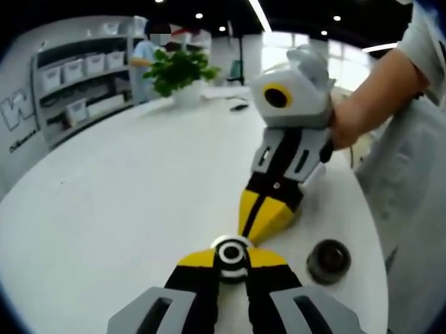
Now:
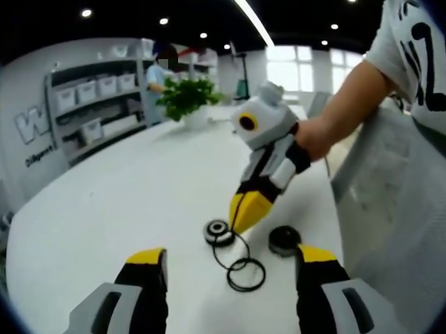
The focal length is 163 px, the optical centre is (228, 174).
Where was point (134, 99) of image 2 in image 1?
[122, 78]
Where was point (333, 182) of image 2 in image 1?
[358, 174]
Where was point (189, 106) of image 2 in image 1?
[182, 79]
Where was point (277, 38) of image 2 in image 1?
[275, 24]
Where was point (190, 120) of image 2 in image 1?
[181, 96]
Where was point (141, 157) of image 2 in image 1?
[122, 136]
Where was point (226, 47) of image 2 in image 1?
[221, 29]
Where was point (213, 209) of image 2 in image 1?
[218, 211]
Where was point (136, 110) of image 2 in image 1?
[123, 90]
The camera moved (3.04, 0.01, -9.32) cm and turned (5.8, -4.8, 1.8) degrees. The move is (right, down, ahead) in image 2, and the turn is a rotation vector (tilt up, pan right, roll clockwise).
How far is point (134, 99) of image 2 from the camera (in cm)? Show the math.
In image 1: (122, 78)
Lens distortion: too large to triangulate
Estimated depth ≈ 242.9 cm
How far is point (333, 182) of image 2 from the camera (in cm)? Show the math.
In image 1: (358, 174)
Lens distortion: too large to triangulate
Estimated depth ≈ 30.6 cm
